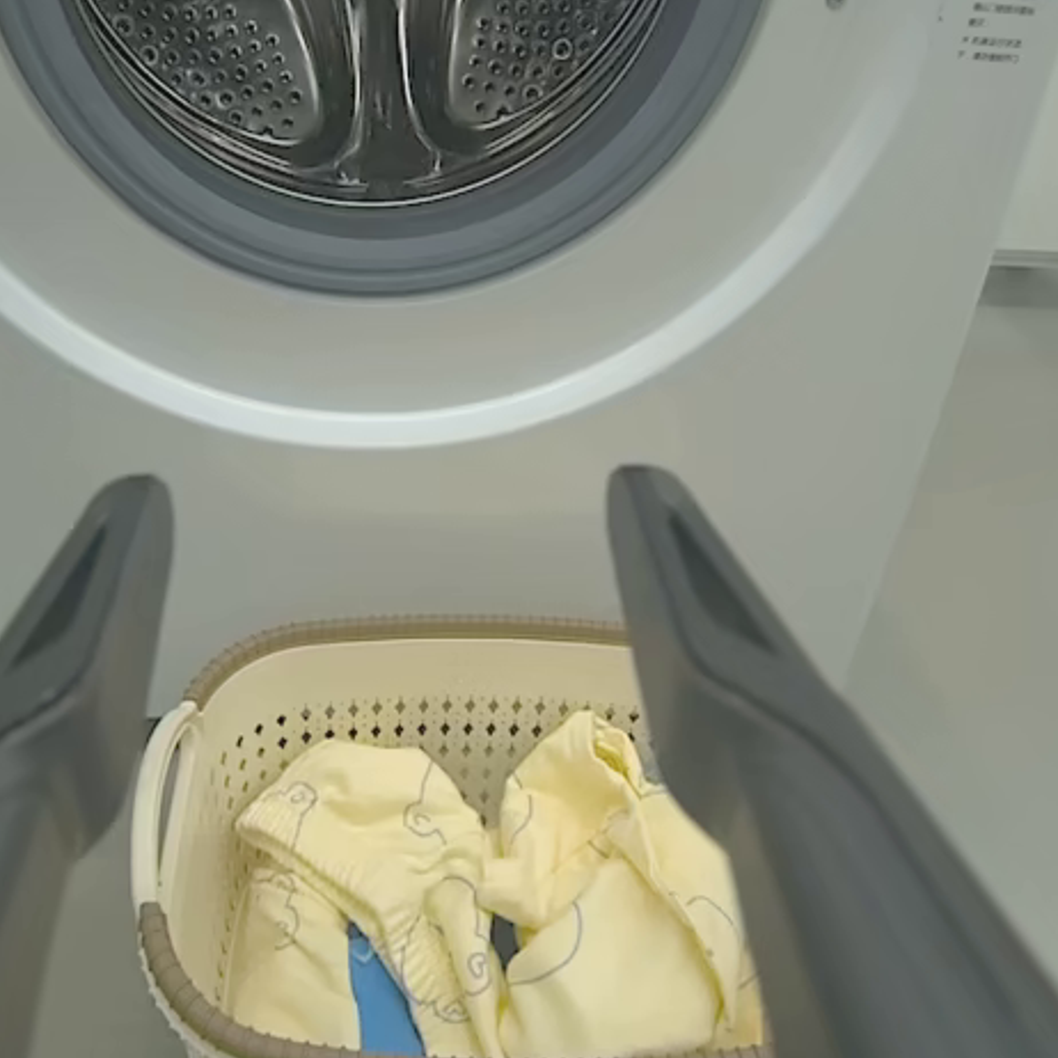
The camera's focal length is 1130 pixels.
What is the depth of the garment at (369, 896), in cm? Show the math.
Actual size: about 10.5 cm
Edges: (251, 890), (480, 903)
Size in the image = sqrt((480 - 251)^2 + (903 - 890)^2) = 229 px
Depth = focal length * actual size / size in the image = 1130 * 10.5 / 229 = 51.8 cm
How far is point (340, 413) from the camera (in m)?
0.56
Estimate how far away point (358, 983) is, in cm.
48.0
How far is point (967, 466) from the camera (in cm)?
99.0
